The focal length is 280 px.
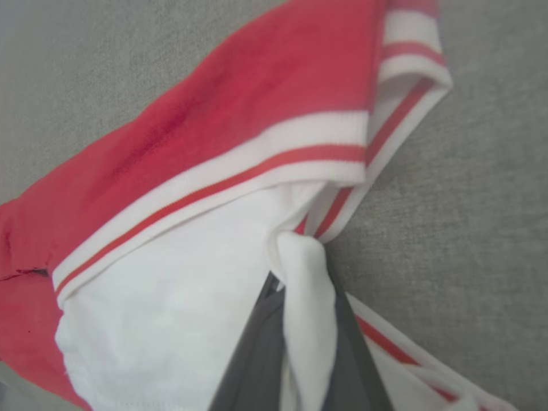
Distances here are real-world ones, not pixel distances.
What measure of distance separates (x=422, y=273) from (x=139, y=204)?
0.359ft

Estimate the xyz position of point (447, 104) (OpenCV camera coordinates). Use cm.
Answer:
(4.5, -2.6, 6.9)

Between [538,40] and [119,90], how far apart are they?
0.172 meters

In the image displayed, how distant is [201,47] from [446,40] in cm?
9.0

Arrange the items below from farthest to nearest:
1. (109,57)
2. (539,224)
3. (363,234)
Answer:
(109,57) > (363,234) > (539,224)

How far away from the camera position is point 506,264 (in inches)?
2.39

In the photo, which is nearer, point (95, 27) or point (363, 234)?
point (363, 234)

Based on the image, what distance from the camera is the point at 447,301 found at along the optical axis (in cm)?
6.8

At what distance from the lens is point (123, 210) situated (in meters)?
0.126

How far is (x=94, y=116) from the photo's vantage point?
167 mm

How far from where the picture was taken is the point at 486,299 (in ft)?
0.206

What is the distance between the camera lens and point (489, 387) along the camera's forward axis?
0.062 meters

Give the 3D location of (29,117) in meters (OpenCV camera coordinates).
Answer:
(-0.198, -0.072, 0.238)

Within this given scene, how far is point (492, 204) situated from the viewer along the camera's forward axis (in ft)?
0.207

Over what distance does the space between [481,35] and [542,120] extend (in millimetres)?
26

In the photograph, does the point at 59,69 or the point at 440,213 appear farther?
the point at 59,69

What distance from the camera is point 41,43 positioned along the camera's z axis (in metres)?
0.250

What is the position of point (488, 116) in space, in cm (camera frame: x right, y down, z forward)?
(5.2, -2.2, 6.4)

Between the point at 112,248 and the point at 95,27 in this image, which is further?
the point at 95,27

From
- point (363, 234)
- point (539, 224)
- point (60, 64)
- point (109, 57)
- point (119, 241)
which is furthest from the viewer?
point (60, 64)

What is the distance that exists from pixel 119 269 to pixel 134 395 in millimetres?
55

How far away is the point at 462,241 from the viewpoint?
0.066m
